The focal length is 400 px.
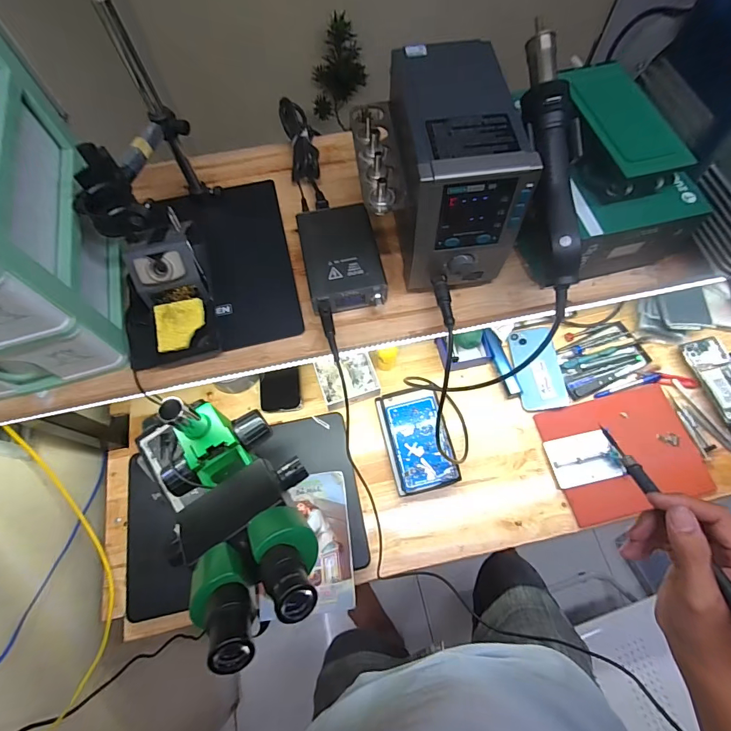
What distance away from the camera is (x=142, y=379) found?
44.2 cm

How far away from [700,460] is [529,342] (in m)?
0.334

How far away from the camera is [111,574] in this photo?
24.29 inches

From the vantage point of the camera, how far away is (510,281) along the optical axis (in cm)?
49.5

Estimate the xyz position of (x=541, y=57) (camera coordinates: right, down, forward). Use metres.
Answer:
(0.163, -0.285, 0.369)

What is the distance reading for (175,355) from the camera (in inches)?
17.15

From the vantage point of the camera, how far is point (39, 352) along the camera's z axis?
0.384 metres

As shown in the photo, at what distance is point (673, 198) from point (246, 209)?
0.504 meters

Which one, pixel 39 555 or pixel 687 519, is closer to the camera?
pixel 687 519

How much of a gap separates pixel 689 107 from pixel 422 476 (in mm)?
586

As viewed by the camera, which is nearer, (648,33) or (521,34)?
(648,33)

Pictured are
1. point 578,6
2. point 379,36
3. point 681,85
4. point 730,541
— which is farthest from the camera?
point 578,6

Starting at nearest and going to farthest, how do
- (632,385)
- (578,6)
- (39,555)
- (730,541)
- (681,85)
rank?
(730,541) → (681,85) → (39,555) → (632,385) → (578,6)

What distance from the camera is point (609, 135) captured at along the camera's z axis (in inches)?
15.51

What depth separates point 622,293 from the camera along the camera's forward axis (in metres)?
0.481

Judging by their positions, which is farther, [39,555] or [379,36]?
[379,36]

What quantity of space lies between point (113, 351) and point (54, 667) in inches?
18.15

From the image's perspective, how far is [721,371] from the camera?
71.5 centimetres

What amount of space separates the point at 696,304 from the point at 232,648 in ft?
2.948

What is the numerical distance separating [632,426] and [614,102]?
1.700 feet

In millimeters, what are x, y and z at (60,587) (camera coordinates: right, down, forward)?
(-447, 324, 583)

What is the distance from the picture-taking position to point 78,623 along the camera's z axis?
596mm

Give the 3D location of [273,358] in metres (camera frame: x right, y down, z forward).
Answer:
(-0.104, -0.008, 0.447)
